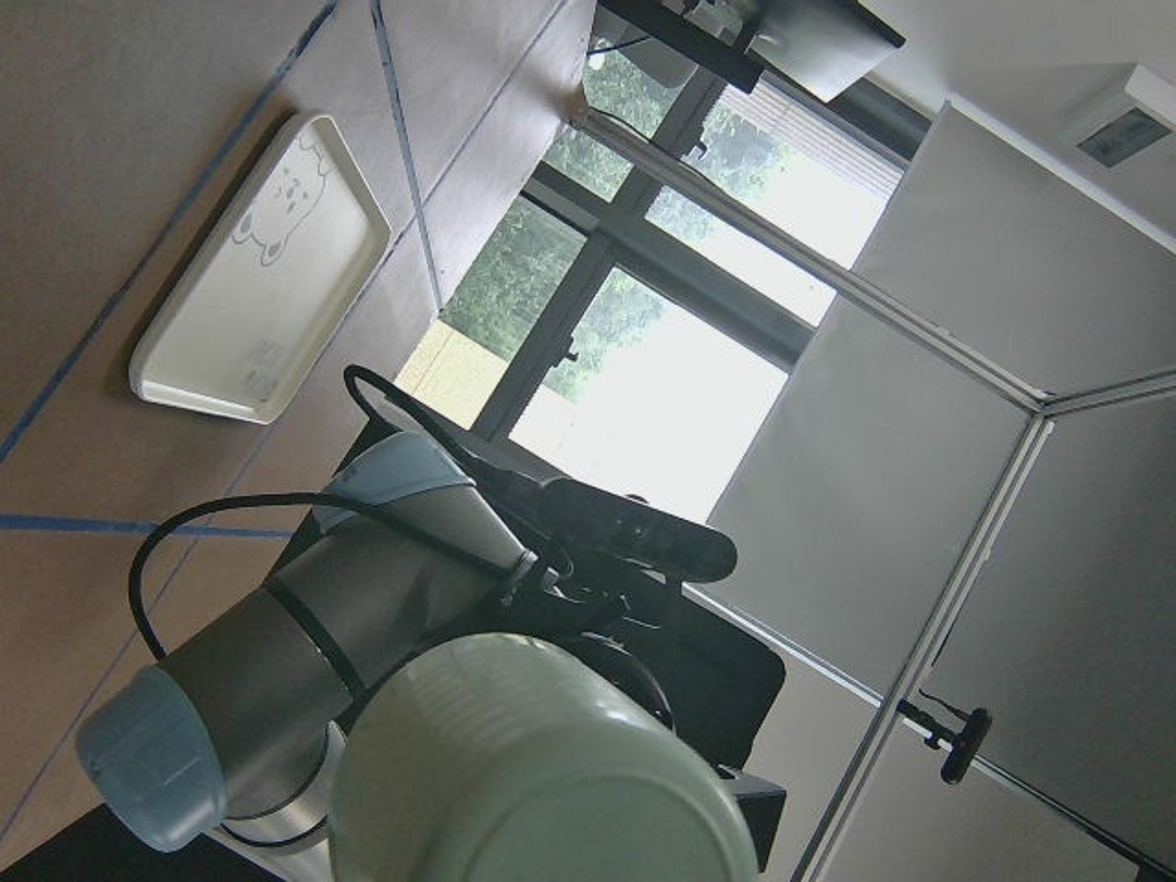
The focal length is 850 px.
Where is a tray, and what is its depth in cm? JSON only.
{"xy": [300, 239], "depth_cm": 67.3}
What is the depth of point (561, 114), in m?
1.322
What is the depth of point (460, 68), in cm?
79.3
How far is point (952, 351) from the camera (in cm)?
138.3
